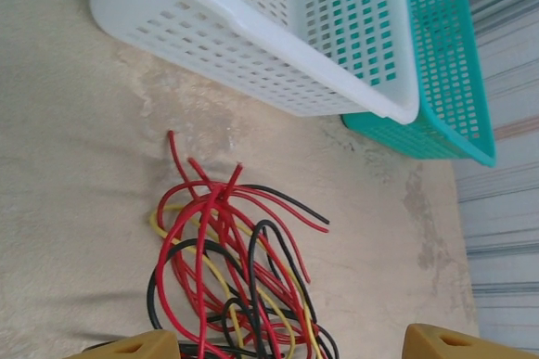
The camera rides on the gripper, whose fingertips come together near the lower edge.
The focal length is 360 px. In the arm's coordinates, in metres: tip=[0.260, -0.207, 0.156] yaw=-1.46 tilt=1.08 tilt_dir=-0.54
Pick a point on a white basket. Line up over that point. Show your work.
White basket: pixel (312, 52)
Spot straight below the gripper: (81, 333)
Error right in the picture ≈ 0.051 m
Error up in the picture ≈ 0.144 m
Picture right, in the arm's axes = (cos(yaw), sin(yaw)) = (cos(-1.46), sin(-1.46)) = (0.111, -0.994)
Picture up, in the arm's axes = (-sin(yaw), cos(yaw)) = (0.994, 0.111)
Move = error right × picture right + error up × picture up = 0.051 × (0.111, -0.994) + 0.144 × (0.994, 0.111) = (0.149, -0.035) m
Goal = tip + move = (0.260, -0.207) + (0.149, -0.035) = (0.409, -0.242) m
Distance to move = √(0.149² + (-0.035)²) = 0.153 m
Lined up already (within 0.02 m)? 0.153 ≥ 0.02, so no
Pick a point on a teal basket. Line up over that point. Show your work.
Teal basket: pixel (450, 133)
Spot straight below the gripper: (81, 333)
Error right in the picture ≈ 0.270 m
Error up in the picture ≈ 0.189 m
Picture right, in the arm's axes = (cos(yaw), sin(yaw)) = (cos(-1.46), sin(-1.46)) = (0.111, -0.994)
Picture up, in the arm's axes = (-sin(yaw), cos(yaw)) = (0.994, 0.111)
Move = error right × picture right + error up × picture up = 0.270 × (0.111, -0.994) + 0.189 × (0.994, 0.111) = (0.218, -0.247) m
Goal = tip + move = (0.260, -0.207) + (0.218, -0.247) = (0.478, -0.454) m
Distance to move = √(0.218² + (-0.247)²) = 0.329 m
Lined up already (within 0.02 m)? 0.329 ≥ 0.02, so no
